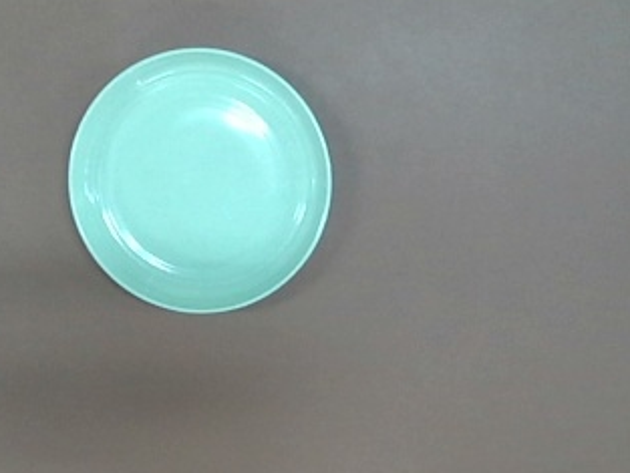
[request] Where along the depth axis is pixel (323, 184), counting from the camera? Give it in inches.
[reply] Roughly 23.3 in from the viewpoint.
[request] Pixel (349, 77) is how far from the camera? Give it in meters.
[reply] Somewhere near 0.605 m.
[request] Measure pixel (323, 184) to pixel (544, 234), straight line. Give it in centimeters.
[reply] Roughly 18.1 cm.
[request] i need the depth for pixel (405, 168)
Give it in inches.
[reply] Approximately 24.2 in.
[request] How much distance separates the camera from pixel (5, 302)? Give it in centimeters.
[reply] 61.5 cm from the camera.
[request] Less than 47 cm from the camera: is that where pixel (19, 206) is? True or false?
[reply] false
